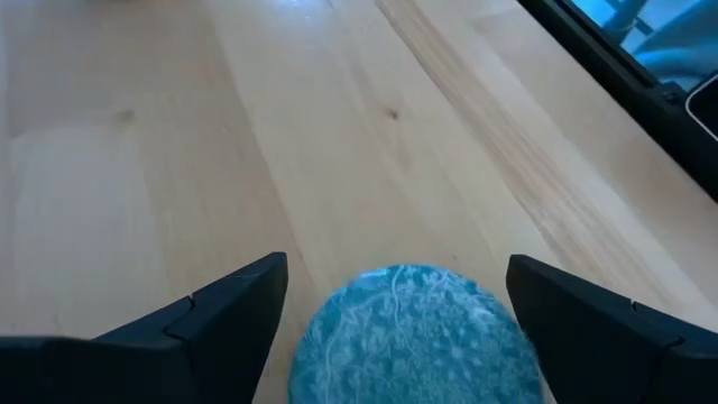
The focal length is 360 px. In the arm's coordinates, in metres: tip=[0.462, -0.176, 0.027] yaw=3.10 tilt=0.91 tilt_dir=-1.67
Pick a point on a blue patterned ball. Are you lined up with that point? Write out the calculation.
Blue patterned ball: pixel (412, 336)
Going straight down, the gripper lands at: (395, 269)
Error right in the picture ≈ 0.003 m
Error up in the picture ≈ -0.021 m
Picture right, in the arm's axes = (cos(yaw), sin(yaw)) = (cos(3.10), sin(3.10)) = (-0.999, 0.042)
Picture up, in the arm's axes = (-sin(yaw), cos(yaw)) = (-0.042, -0.999)
Move = error right × picture right + error up × picture up = 0.003 × (-0.999, 0.042) + (-0.021) × (-0.042, -0.999) = (-0.002, 0.021) m
Goal = tip + move = (0.462, -0.176) + (-0.002, 0.021) = (0.460, -0.155) m
Distance to move = √((-0.002)² + 0.021²) = 0.021 m
Lined up (within 0.02 m)? 0.021 ≥ 0.02, so no
